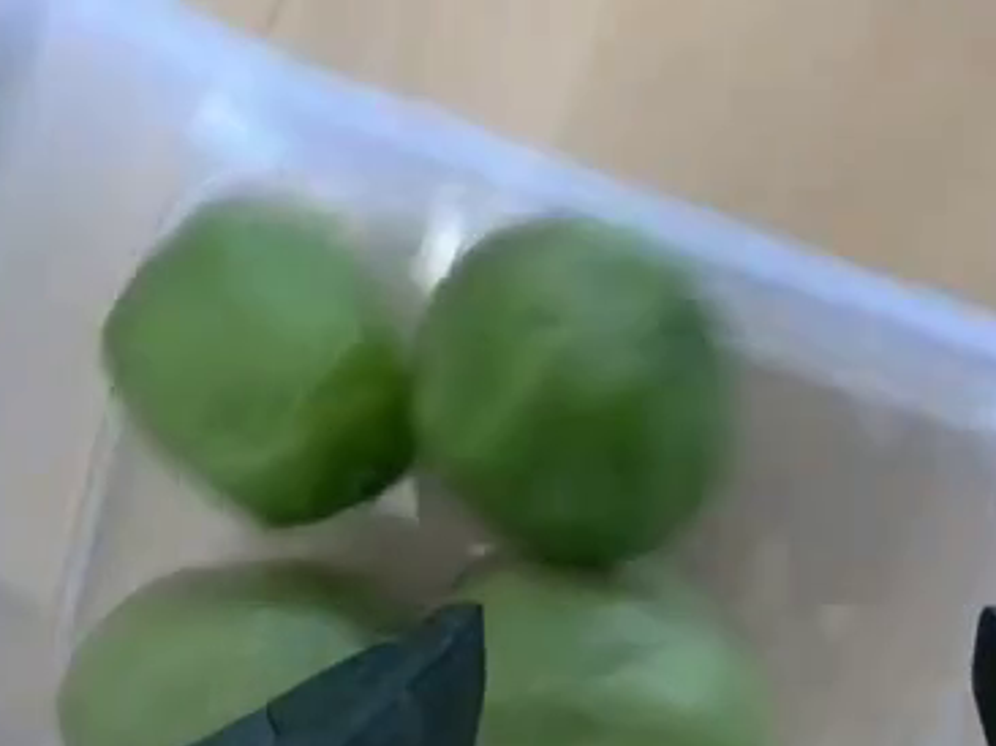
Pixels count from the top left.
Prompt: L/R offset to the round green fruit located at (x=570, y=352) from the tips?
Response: 1.7 cm left

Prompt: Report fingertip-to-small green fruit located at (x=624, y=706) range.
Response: 2.9 cm

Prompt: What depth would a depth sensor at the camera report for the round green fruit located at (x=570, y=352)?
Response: 11.9 cm

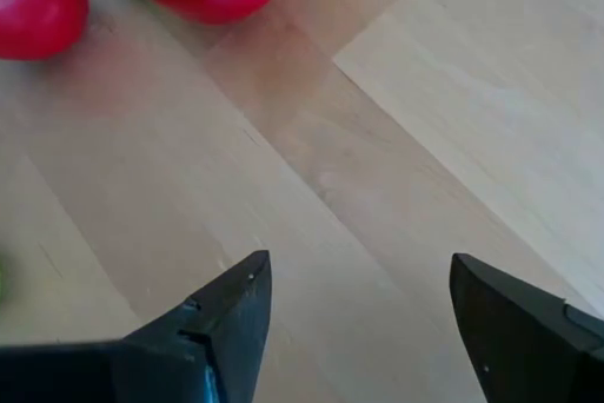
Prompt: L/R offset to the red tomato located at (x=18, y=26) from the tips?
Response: 14.8 cm left

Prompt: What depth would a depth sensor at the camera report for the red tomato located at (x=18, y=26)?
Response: 16.6 cm

